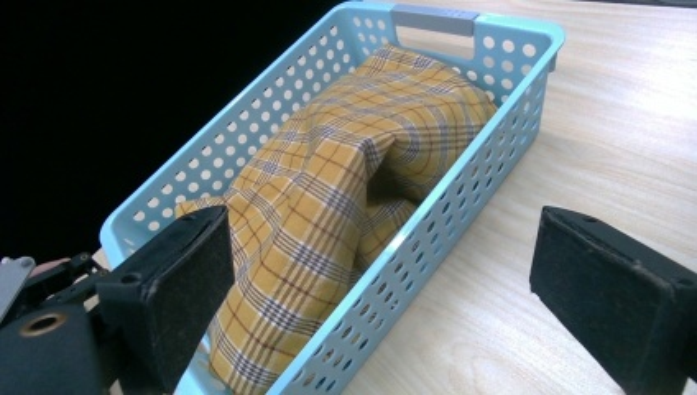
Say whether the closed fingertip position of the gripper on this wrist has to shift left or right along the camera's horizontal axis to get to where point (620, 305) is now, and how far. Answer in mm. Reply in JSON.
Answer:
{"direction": "right", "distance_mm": 44}

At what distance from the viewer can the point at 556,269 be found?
0.085 m

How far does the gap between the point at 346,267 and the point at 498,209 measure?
13.1 cm

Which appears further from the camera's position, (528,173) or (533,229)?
(528,173)

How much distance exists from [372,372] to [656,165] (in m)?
0.231

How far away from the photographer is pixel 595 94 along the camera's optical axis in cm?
28.1

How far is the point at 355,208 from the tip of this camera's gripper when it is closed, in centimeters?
7.2

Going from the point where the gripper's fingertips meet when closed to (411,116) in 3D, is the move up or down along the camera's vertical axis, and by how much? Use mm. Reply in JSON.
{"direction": "up", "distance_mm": 55}

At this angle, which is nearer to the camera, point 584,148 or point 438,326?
point 438,326

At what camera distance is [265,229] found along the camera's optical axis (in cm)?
22.1

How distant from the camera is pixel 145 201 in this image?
28.9cm

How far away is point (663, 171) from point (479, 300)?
0.147 m

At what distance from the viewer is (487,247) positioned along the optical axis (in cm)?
24.4

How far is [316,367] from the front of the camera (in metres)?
0.182

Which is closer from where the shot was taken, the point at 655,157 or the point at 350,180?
the point at 350,180

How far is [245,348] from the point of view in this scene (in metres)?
0.175

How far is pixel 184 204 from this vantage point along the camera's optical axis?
0.961ft

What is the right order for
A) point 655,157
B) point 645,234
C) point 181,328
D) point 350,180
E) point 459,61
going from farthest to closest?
point 459,61
point 655,157
point 645,234
point 350,180
point 181,328

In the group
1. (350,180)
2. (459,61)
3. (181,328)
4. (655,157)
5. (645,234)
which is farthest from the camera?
(459,61)

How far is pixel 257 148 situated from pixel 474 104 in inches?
7.74

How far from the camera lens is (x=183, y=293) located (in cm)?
7.0

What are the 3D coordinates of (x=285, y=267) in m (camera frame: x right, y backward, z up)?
(-0.031, -0.176, -0.034)

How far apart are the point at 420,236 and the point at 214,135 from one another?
203 mm

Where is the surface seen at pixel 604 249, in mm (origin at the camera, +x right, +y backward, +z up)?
(52, -72, -10)

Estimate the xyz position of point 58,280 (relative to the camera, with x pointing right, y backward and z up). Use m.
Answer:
(-0.233, -0.285, -0.066)

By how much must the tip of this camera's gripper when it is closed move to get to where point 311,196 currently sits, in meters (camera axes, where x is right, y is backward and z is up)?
(-0.027, -0.067, 0.009)
